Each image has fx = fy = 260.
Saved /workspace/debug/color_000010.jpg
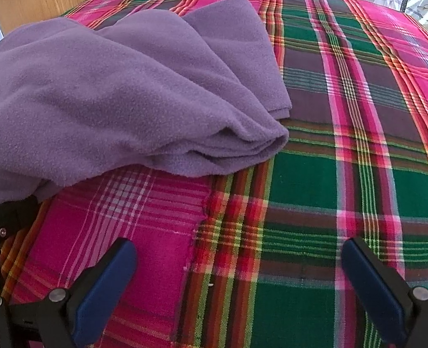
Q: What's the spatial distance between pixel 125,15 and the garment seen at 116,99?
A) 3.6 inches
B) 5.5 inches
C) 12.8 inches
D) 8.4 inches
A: C
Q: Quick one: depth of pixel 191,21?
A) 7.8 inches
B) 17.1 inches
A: A
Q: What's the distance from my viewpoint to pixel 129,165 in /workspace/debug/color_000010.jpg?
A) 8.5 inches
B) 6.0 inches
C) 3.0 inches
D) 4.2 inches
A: B
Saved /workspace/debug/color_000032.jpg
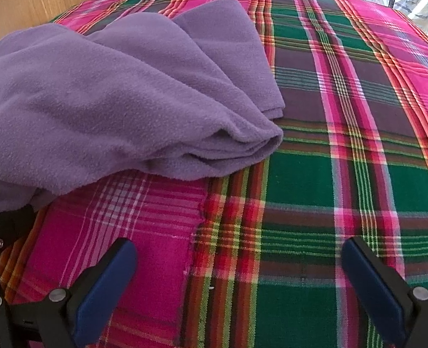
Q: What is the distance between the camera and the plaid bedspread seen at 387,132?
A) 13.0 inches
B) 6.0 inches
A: B
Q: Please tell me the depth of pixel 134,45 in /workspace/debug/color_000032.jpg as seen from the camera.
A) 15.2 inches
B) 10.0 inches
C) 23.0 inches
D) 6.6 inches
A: D
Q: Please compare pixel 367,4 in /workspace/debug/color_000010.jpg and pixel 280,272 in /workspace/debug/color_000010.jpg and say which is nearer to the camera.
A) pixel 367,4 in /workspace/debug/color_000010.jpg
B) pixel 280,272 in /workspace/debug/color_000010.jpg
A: B
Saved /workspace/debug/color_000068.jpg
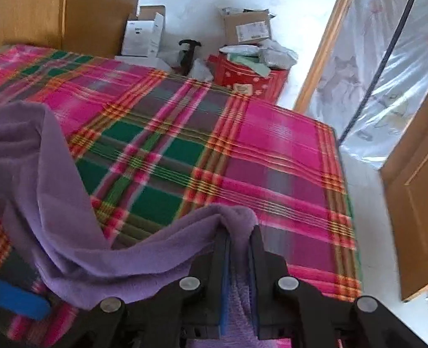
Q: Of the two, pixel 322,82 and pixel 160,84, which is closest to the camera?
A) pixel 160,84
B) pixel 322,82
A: A
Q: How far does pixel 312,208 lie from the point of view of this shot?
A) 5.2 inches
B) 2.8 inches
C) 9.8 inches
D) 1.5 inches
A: C
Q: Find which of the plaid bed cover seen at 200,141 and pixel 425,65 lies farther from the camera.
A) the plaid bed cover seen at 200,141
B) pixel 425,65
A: B
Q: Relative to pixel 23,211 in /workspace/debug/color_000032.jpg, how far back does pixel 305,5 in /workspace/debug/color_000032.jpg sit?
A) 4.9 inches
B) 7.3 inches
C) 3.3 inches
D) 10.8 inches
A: B
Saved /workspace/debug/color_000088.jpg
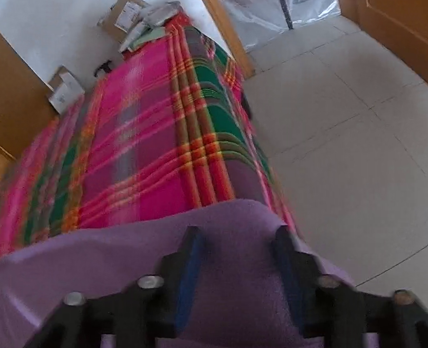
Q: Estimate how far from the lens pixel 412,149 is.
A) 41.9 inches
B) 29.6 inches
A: B
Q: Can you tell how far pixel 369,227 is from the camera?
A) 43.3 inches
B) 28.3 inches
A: B
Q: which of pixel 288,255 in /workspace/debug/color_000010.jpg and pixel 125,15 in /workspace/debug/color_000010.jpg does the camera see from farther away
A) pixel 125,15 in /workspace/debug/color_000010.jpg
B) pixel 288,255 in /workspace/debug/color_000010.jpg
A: A
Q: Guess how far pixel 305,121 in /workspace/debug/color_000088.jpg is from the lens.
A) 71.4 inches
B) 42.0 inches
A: B
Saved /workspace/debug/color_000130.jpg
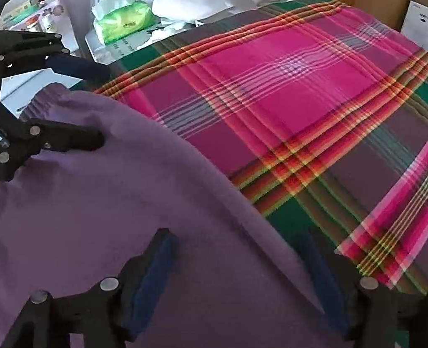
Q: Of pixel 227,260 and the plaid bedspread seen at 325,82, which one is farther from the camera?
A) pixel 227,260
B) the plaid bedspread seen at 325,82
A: B
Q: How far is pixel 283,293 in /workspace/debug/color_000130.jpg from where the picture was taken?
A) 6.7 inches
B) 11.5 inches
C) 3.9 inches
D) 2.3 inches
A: C
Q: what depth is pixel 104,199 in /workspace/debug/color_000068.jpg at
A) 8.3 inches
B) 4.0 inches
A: A
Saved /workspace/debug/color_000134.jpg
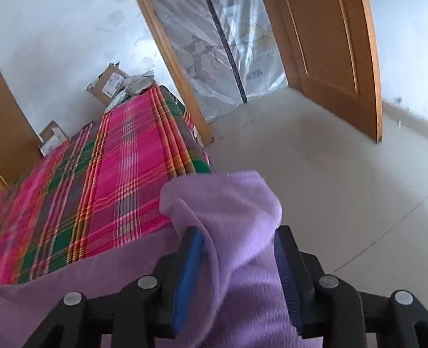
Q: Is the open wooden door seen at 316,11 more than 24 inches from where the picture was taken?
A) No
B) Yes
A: B
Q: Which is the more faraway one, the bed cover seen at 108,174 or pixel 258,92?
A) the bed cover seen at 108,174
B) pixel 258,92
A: B
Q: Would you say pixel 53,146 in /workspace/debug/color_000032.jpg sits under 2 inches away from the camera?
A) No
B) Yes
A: A
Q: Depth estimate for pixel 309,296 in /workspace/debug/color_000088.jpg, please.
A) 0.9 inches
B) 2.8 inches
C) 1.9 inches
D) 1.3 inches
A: B
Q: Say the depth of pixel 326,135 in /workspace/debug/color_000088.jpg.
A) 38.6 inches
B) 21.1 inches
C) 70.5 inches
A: A
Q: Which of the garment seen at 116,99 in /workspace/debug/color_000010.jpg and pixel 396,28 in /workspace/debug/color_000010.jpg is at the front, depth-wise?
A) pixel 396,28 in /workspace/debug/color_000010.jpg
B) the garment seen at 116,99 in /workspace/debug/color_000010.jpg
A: B
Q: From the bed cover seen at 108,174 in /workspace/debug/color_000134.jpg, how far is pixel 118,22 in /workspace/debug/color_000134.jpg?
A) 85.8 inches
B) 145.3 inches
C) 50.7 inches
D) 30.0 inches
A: C
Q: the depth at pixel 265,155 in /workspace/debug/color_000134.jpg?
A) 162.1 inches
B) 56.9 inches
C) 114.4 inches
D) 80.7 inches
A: B
